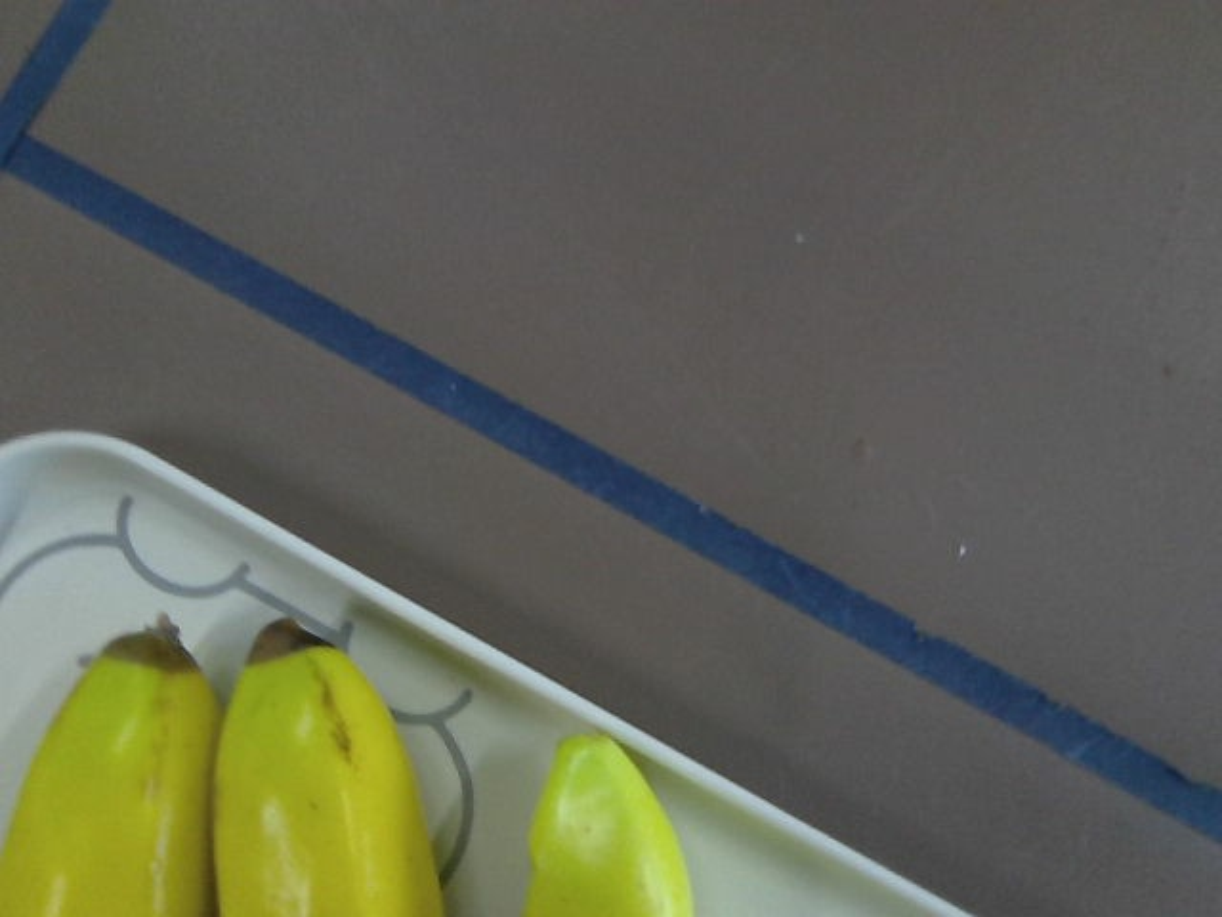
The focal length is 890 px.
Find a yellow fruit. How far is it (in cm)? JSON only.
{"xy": [107, 831], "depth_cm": 14.1}
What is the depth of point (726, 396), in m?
0.19
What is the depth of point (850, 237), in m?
0.19
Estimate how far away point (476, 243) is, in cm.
19.1
